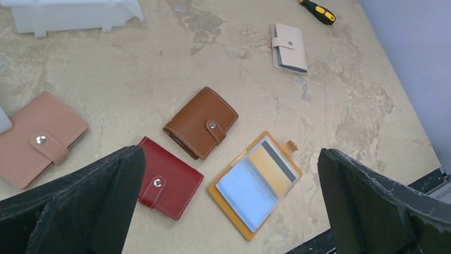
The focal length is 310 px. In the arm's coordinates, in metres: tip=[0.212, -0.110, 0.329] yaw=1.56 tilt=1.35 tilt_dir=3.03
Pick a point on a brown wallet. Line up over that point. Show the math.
Brown wallet: pixel (201, 123)
Going straight down, the gripper lands at: (130, 222)
Gap right in the picture: about 0.077 m
Gap up in the picture: about 0.149 m
Picture right, in the arm's axes = (cos(yaw), sin(yaw)) = (cos(1.56), sin(1.56)) = (0.011, 1.000)
Picture up, in the arm's axes = (-sin(yaw), cos(yaw)) = (-1.000, 0.011)
Move = gap right * picture right + gap up * picture up = 0.077 * (0.011, 1.000) + 0.149 * (-1.000, 0.011) = (-0.148, 0.079) m
Target = tip + move = (0.212, -0.110) + (-0.148, 0.079) = (0.064, -0.031) m
Length of the move = sqrt((-0.148)^2 + 0.079^2) = 0.168 m
Lined up before moving (within 0.02 m)? 0.168 >= 0.02, so no
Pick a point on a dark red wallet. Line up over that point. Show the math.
Dark red wallet: pixel (171, 179)
Going straight down, the gripper lands at: (130, 222)
Gap right in the picture: about 0.042 m
Gap up in the picture: about 0.057 m
Picture right, in the arm's axes = (cos(yaw), sin(yaw)) = (cos(1.56), sin(1.56)) = (0.011, 1.000)
Picture up, in the arm's axes = (-sin(yaw), cos(yaw)) = (-1.000, 0.011)
Move = gap right * picture right + gap up * picture up = 0.042 * (0.011, 1.000) + 0.057 * (-1.000, 0.011) = (-0.057, 0.043) m
Target = tip + move = (0.212, -0.110) + (-0.057, 0.043) = (0.155, -0.067) m
Length of the move = sqrt((-0.057)^2 + 0.043^2) = 0.071 m
Lined up before moving (within 0.02 m)? 0.071 >= 0.02, so no
